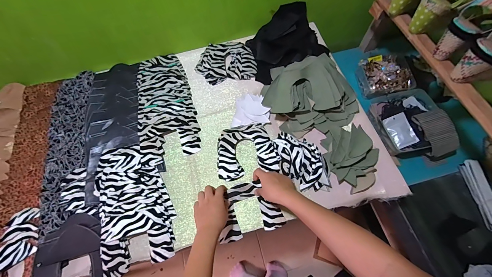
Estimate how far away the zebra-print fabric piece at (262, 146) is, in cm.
59.0
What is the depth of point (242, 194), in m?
0.534
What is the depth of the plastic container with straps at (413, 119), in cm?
68.6
